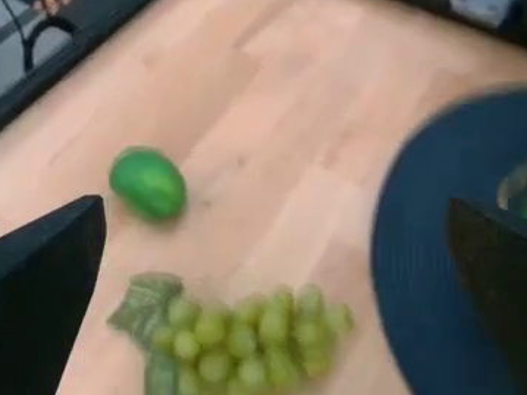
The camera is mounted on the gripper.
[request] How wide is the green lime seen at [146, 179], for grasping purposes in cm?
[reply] 6.4cm
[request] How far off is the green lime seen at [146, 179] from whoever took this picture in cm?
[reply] 35.1cm
